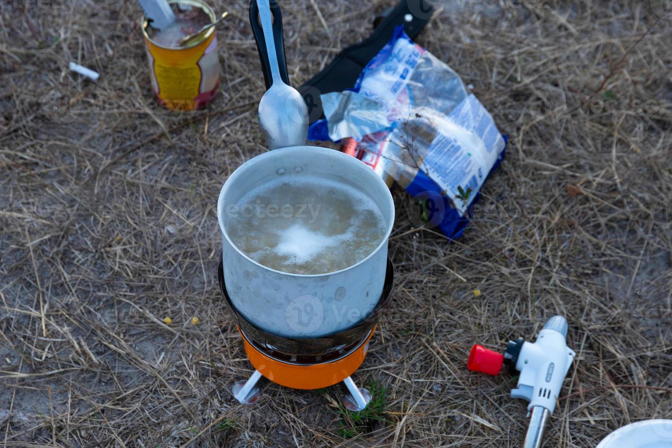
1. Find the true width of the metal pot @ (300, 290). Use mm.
158 mm.
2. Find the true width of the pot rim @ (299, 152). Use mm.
150 mm.
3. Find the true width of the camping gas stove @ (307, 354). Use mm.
144 mm.
